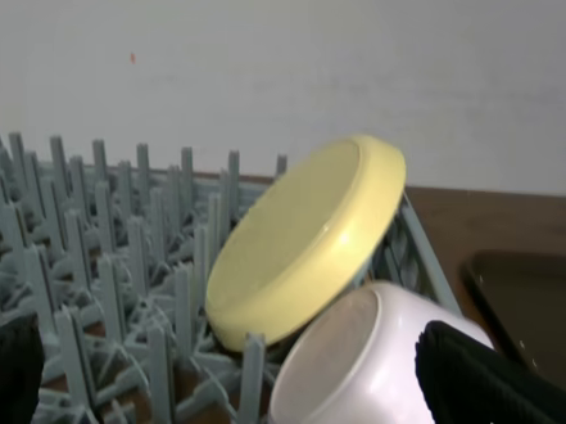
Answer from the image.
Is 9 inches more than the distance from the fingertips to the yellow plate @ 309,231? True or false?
true
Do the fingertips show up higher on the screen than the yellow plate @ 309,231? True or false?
false
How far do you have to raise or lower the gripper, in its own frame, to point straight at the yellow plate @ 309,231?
2.1 inches down
